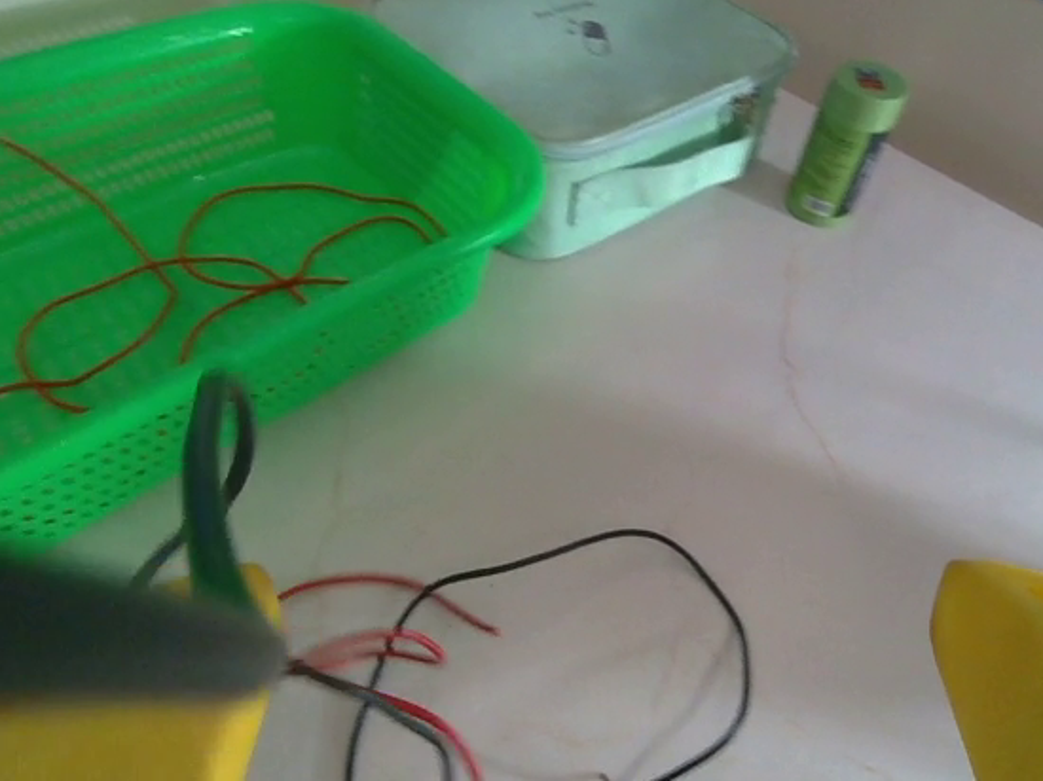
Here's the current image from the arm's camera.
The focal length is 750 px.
Prompt: If the camera had to dodge the green tape roll, which way should it dodge, right or left?
A: left
B: right
Response: A

Prompt: Which side of centre would the green tape roll appear on in a copy of this photo wrongly mirrored left-to-right twice, right or left?
A: right
B: left
Response: A

